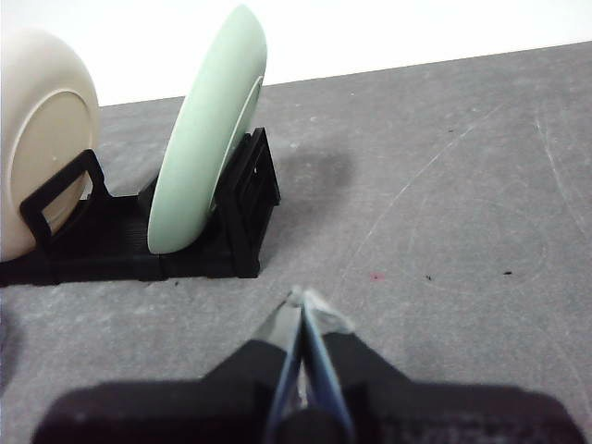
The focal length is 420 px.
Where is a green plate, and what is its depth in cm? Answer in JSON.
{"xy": [220, 101], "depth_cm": 24.2}
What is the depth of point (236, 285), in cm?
32.3
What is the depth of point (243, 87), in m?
0.260
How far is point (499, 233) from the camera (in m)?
0.323
